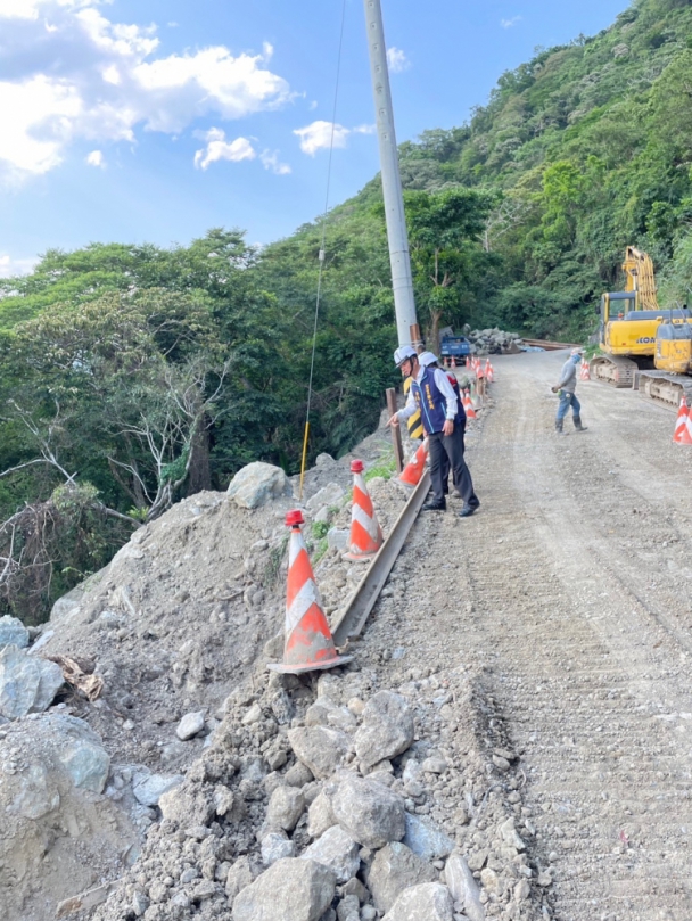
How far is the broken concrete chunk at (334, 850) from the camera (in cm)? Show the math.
Edges: (314, 840), (355, 876)
Physical size ≈ 21.1 cm
Size in pixels = sqrt((355 - 314)^2 + (876 - 840)^2) = 55 px
Focal length ≈ 690 px
Depth = focal length * physical size / size in pixels = 690 * 21.1 / 55 = 264.7 cm
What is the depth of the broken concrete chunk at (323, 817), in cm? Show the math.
Edges: (321, 791), (321, 834)
Physical size ≈ 18.4 cm
Size in pixels = 834 - 791 = 43 px
Depth = focal length * physical size / size in pixels = 690 * 18.4 / 43 = 295.3 cm
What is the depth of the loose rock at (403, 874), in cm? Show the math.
Edges: (373, 903), (431, 864)
Physical size ≈ 26.5 cm
Size in pixels = sqrt((431 - 373)^2 + (903 - 864)^2) = 70 px
Depth = focal length * physical size / size in pixels = 690 * 26.5 / 70 = 261.2 cm
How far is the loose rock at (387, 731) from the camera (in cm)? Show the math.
Edges: (380, 690), (380, 762)
Physical size ≈ 33.6 cm
Size in pixels = 762 - 690 = 72 px
Depth = focal length * physical size / size in pixels = 690 * 33.6 / 72 = 322.0 cm
